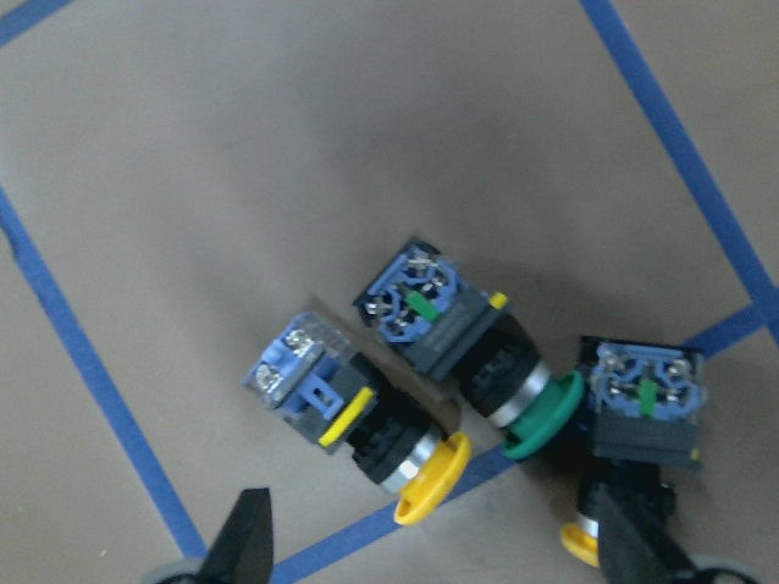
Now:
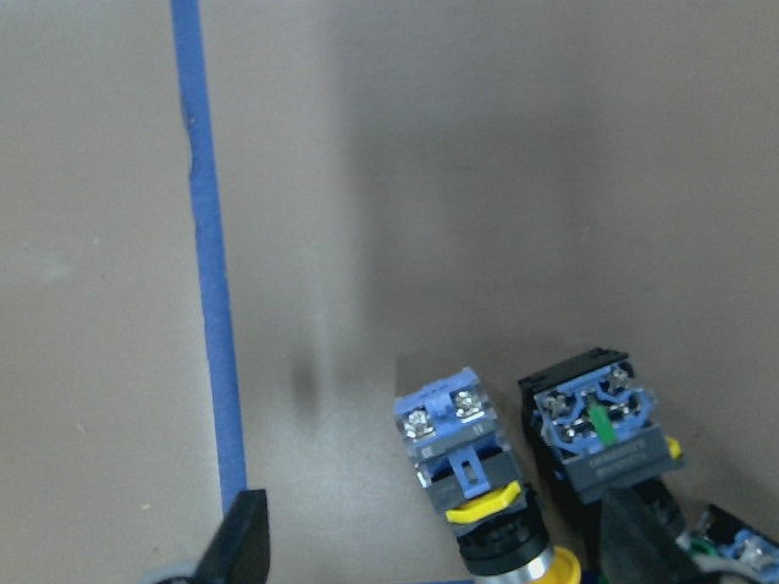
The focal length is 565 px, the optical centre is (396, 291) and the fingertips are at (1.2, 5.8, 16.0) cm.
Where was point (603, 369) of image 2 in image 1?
[400, 258]
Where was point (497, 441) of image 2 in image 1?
[336, 361]
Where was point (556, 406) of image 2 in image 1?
[378, 308]
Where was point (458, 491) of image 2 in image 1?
[319, 417]
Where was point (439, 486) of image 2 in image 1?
[302, 420]
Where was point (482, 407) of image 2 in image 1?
[311, 337]
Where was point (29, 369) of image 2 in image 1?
out of view
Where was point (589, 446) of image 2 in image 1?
[419, 330]
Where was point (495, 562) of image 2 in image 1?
[383, 464]
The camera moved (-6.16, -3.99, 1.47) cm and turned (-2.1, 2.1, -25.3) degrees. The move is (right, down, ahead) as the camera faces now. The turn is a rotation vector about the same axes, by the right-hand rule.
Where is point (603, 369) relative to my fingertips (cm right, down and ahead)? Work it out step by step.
Match in image 1: (400, 258)
Lens distortion: small
Without the rotation = (400, 258) rotated by (2.1, -2.1, 25.3) degrees = (398, 238)
Shift in x = 398 − 603 = -205 px
Pixels from centre = 398 − 396 = 2 px
Depth = (focal length × move right − pixels from centre × move ahead) / shift = (565 × (-6.16) − 2 × 1.47) / (-205) = (-3480.4 − 2.94) / (-205) = -3483.34 / (-205) = 17.0 cm
Right of the camera = (x − centre x) × depth / focal length = (603 − 396) × 17.0 / 565 = 6.2 cm
Down from the camera = (y − centre y) × depth / focal length = (369 − 291) × 17.0 / 565 = 2.3 cm
Offset = (right, down, depth) − fingertips = (6.2, 2.3, 17.0) − (1.2, 5.8, 16.0) = (5.0, -3.5, 1.0) cm
If I closed now, would that point be between the fingertips? no
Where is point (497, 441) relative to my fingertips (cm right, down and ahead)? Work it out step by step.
Match in image 1: (336, 361)
Lens distortion: small
Without the rotation = (336, 361) rotated by (2.1, -2.1, 25.3) degrees = (296, 304)
Shift in x = 296 − 497 = -201 px
Pixels from centre = 296 − 396 = -100 px
Depth = (focal length × move right − pixels from centre × move ahead) / shift = (565 × (-6.16) − (-100) × 1.47) / (-201) = (-3480.4 − (-147)) / (-201) = -3333.4 / (-201) = 16.6 cm
Right of the camera = (x − centre x) × depth / focal length = (497 − 396) × 16.6 / 565 = 3.0 cm
Down from the camera = (y − centre y) × depth / focal length = (441 − 291) × 16.6 / 565 = 4.4 cm
Offset = (right, down, depth) − fingertips = (3.0, 4.4, 16.6) − (1.2, 5.8, 16.0) = (1.8, -1.4, 0.6) cm
If I closed now, would that point be between the fingertips? maybe
